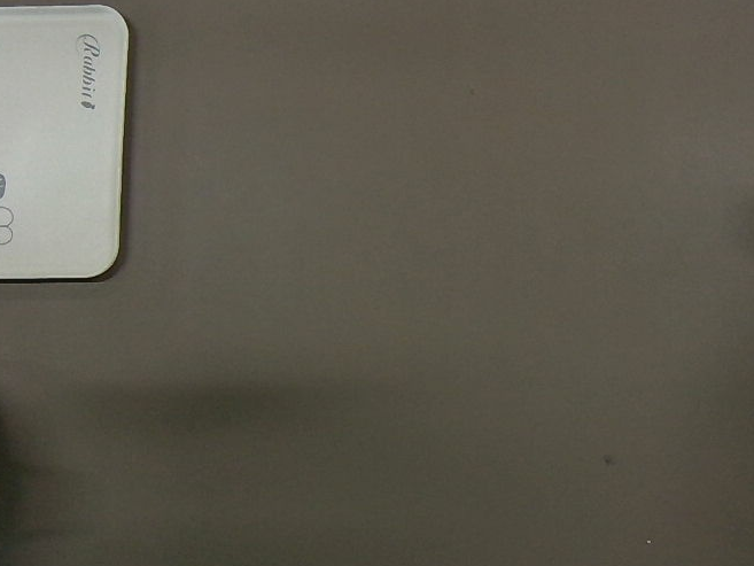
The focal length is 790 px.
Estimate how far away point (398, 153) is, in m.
0.88
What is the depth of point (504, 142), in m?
0.88
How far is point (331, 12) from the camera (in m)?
0.89
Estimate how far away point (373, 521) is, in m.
0.83
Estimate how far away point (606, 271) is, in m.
0.86
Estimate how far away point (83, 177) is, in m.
0.86
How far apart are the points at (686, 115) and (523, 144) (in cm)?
18.6
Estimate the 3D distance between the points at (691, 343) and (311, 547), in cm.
45.7
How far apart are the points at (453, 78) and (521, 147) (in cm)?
10.9
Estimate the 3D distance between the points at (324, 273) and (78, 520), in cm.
35.9
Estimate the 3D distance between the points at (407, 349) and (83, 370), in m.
0.35
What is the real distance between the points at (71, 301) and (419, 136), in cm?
41.7
